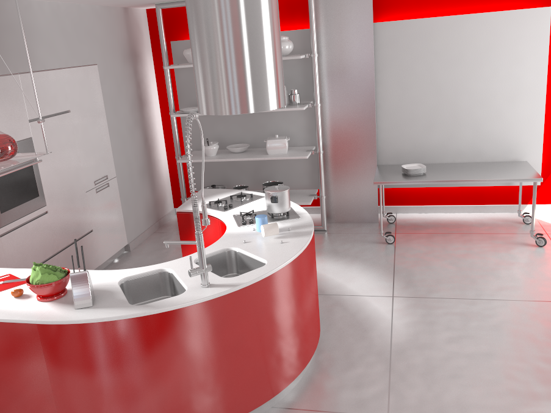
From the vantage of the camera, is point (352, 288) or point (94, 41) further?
point (94, 41)

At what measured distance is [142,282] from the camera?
3.16 m

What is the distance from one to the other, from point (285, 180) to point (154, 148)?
1.67 m

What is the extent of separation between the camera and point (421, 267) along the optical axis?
501cm

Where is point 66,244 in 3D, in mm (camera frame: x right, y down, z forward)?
(-1902, 349, 4898)

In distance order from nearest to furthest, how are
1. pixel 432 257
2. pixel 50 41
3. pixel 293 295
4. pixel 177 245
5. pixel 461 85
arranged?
pixel 293 295
pixel 50 41
pixel 432 257
pixel 461 85
pixel 177 245

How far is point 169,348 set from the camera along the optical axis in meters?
2.77

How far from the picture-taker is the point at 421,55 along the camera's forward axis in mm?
5663

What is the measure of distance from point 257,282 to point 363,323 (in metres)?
1.48

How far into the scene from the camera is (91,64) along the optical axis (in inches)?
210

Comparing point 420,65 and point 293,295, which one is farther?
point 420,65

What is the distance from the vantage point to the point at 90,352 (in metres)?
2.71

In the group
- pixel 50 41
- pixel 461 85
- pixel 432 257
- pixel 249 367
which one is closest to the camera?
pixel 249 367

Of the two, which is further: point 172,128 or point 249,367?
point 172,128

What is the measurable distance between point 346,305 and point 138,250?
2.67m

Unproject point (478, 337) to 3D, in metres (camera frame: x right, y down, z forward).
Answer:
(1.43, 0.92, 3.82)

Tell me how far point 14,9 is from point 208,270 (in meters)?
2.91

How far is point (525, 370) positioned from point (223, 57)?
9.14 ft

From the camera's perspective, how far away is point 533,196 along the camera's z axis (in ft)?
16.9

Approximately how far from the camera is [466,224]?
5975mm

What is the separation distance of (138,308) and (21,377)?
76 cm

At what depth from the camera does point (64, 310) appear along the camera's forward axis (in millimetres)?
2771

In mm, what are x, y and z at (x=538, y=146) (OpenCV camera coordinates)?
(2750, -625, 5687)
